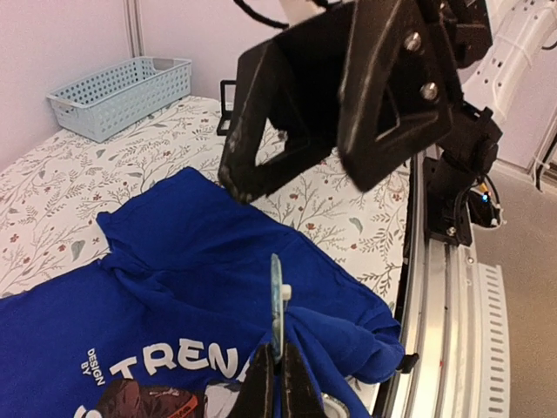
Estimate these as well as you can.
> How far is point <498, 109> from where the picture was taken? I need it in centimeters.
roughly 27.2 cm
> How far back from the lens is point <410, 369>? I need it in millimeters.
roughly 213 mm
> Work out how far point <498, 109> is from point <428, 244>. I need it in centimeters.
roughly 18.9 cm
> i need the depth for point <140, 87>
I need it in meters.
roughly 0.513 m
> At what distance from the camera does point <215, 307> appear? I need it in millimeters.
roughly 260 mm
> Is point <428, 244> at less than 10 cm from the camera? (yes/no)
no
